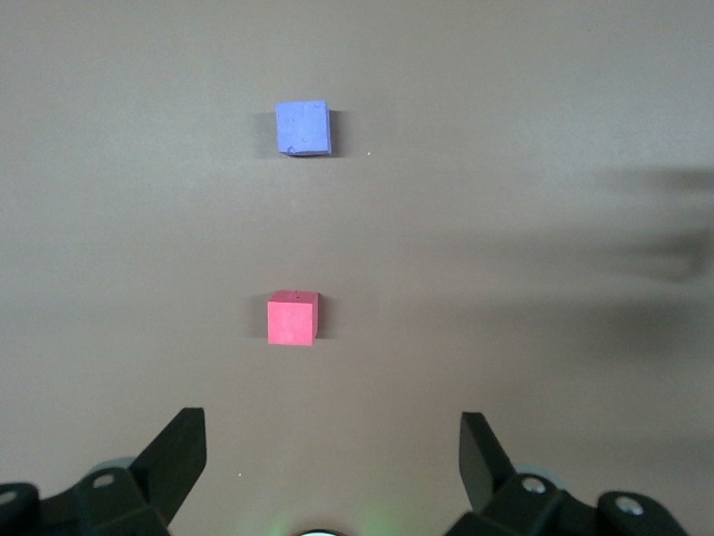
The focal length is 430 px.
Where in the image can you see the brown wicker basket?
Can't see any brown wicker basket
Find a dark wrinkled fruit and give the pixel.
Can't see any dark wrinkled fruit
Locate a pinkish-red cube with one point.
(292, 319)
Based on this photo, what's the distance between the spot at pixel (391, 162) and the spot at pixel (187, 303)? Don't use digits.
Thirty-five centimetres
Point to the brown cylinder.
Brown cylinder not found
